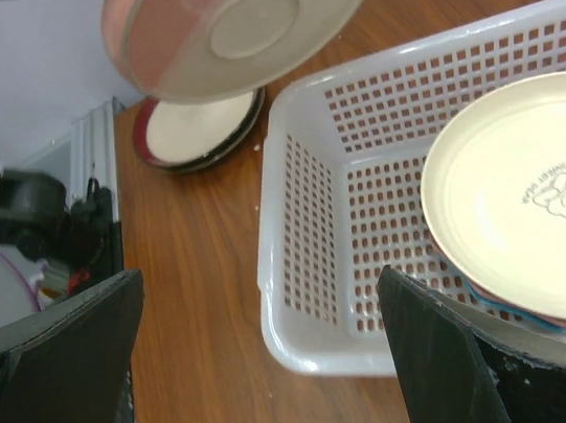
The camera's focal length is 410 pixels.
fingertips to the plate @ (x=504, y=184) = 26.3 cm
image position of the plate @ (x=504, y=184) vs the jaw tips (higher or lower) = higher
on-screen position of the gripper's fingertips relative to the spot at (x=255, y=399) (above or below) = above
